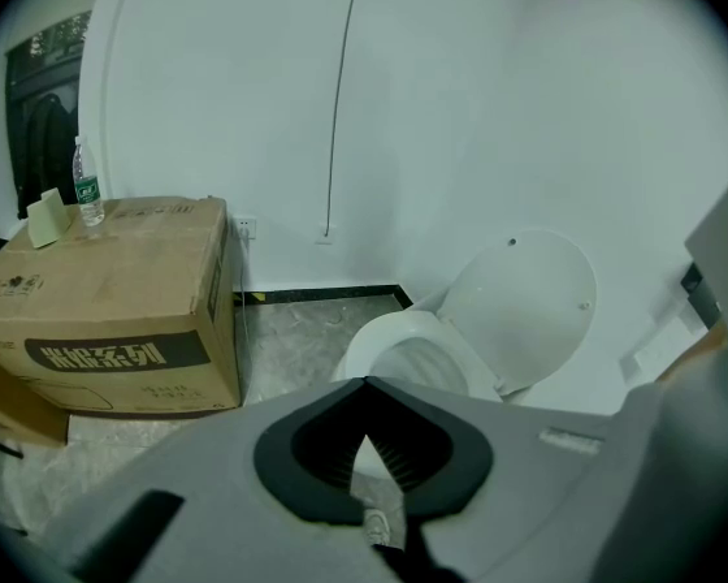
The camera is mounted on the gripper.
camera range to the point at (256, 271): 32 inches
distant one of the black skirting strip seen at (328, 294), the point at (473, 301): The black skirting strip seen at (328, 294)
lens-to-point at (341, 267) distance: 39 inches
